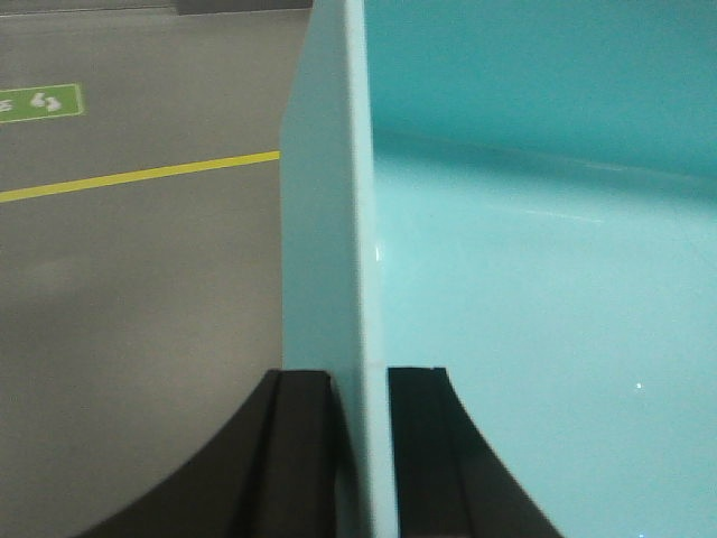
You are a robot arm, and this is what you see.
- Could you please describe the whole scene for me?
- A large turquoise object with smooth walls and a raised edge fills the right side of the view, and the dark tips of a gripper reach in from the bottom. To the left is a plain grey surface with a yellow line across it and a green marking with white shapes near the edge.
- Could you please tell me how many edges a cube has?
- Twelve edges
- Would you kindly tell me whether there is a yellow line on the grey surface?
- Yes, there is.
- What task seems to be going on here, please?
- Gripping the edge of a turquoise container
- Need depth of pixel (602, 368) from the camera. [inches]
- 8.9 in
- What depth would a depth sensor at the camera report for pixel (453, 397) in inches?
- 3.8 in
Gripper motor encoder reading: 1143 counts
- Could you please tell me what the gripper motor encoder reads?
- The gripper motor encoder reads 1143 counts.
- I want to know how far the blue bin at (538, 279) is from the camera. [inches]
- 9.1 in
